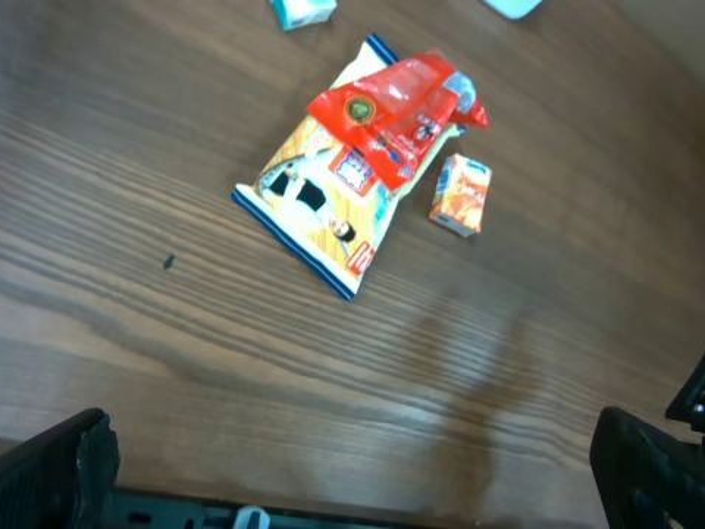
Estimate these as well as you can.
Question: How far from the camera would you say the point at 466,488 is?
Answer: 486 millimeters

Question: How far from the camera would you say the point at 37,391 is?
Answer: 332 millimeters

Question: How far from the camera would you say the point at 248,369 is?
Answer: 400 millimeters

